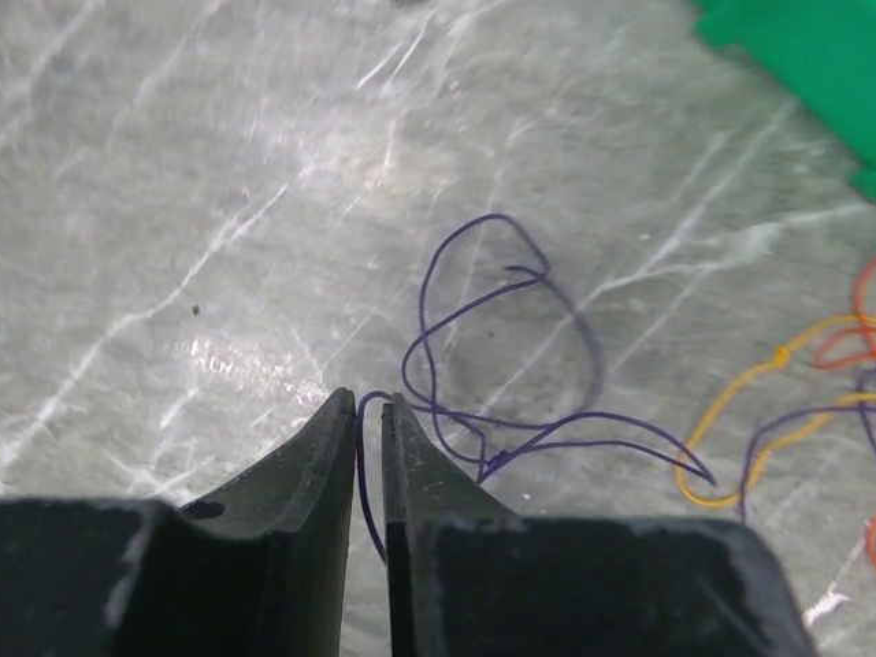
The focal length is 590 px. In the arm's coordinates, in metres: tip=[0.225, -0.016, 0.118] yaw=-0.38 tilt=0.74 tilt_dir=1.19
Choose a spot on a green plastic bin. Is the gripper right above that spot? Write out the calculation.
Green plastic bin: at (872, 58)
Going straight down, the gripper lands at: (381, 335)
Error right in the picture ≈ 0.155 m
Error up in the picture ≈ 0.101 m
Picture right, in the arm's axes = (cos(yaw), sin(yaw)) = (cos(-0.38), sin(-0.38)) = (0.929, -0.371)
Picture up, in the arm's axes = (-sin(yaw), cos(yaw)) = (0.371, 0.929)
Move = error right × picture right + error up × picture up = 0.155 × (0.929, -0.371) + 0.101 × (0.371, 0.929) = (0.181, 0.036) m
Goal = tip + move = (0.225, -0.016) + (0.181, 0.036) = (0.406, 0.020) m
Length of the move = √(0.181² + 0.036²) = 0.185 m
Lined up (within 0.02 m)? 0.185 ≥ 0.02, so no
